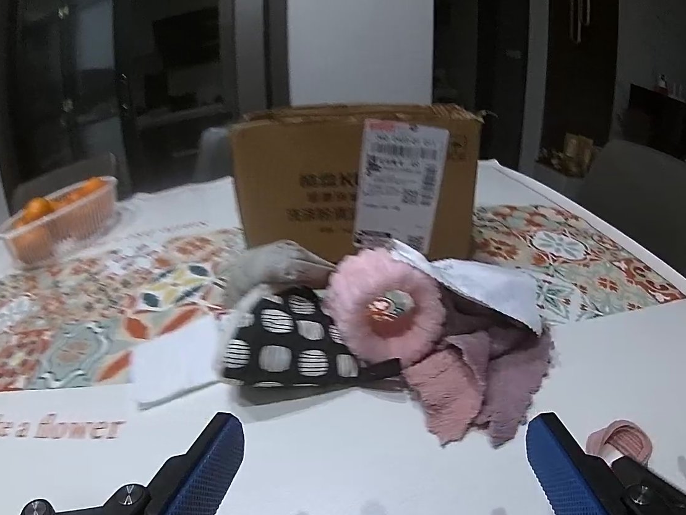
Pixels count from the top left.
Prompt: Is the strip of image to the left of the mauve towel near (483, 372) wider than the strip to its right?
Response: yes

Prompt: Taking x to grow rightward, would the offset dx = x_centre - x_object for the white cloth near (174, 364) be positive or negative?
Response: positive

